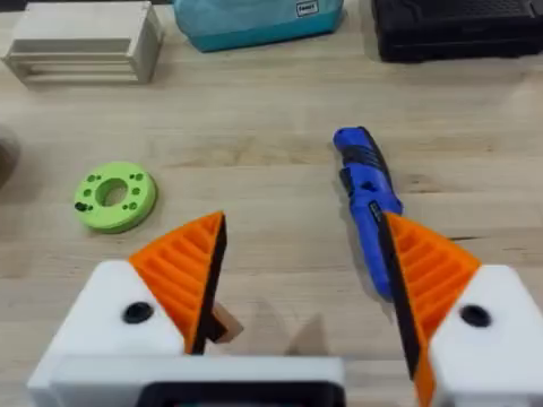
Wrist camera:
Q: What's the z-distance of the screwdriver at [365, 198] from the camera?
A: Approximately 42.7 cm.
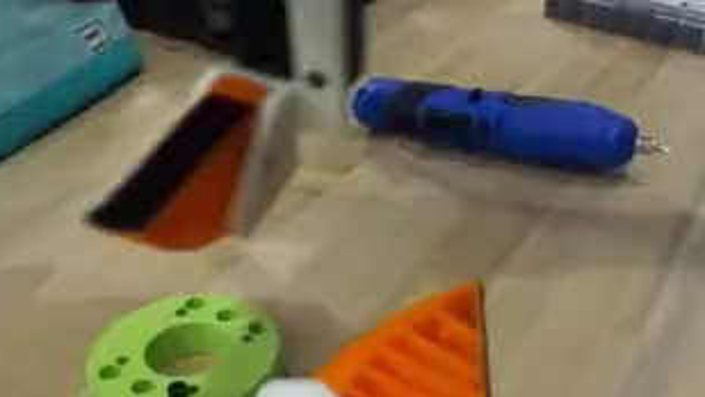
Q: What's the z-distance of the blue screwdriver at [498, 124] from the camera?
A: Approximately 57.7 cm.
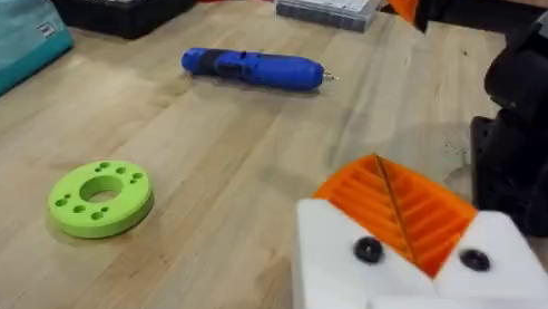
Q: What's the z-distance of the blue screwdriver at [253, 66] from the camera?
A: Approximately 56.9 cm.
